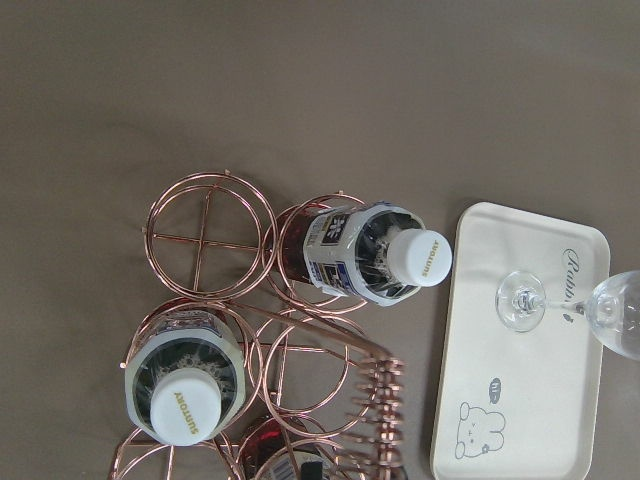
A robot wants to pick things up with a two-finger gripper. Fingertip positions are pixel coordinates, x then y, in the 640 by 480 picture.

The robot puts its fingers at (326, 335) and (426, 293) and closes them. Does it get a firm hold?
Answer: No

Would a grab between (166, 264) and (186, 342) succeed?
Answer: No

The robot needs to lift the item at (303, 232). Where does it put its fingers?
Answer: [[372, 200], [408, 315]]

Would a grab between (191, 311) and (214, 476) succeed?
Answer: Yes

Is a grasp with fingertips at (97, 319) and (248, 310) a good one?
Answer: No

